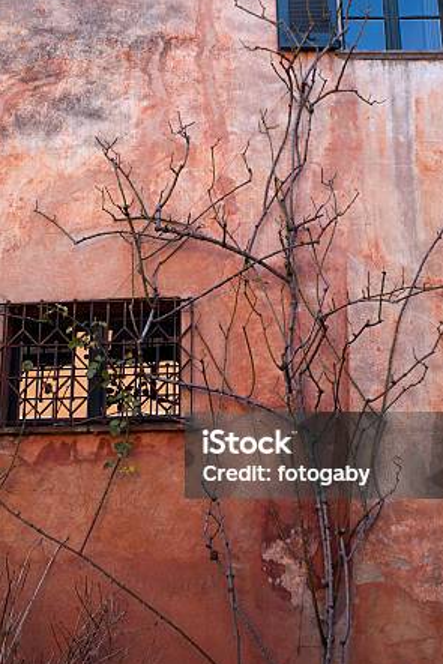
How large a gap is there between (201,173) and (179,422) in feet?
5.16

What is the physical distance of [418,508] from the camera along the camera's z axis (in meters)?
6.35

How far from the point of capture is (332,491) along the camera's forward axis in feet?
20.9

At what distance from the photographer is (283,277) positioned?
6771 millimetres

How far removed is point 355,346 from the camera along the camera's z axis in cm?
666

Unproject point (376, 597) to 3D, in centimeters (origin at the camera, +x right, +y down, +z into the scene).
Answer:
(83, 143, 620)

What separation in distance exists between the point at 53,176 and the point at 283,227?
1.45 m

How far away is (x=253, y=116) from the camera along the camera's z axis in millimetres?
7144

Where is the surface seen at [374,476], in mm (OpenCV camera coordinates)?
(854, 807, 6407)

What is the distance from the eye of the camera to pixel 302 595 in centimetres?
621

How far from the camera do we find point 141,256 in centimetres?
683

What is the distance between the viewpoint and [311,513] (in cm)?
634

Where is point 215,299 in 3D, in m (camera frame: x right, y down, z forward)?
(-0.04, -0.19, 6.78)

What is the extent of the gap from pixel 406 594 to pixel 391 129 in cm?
281

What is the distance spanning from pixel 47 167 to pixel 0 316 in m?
0.99

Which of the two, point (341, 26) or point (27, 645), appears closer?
point (27, 645)

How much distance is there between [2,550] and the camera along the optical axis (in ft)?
20.8

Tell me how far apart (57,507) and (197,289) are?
1.49m

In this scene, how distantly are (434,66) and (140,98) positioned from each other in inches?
74.2

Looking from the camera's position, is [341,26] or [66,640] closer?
[66,640]

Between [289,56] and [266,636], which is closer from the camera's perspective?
[266,636]
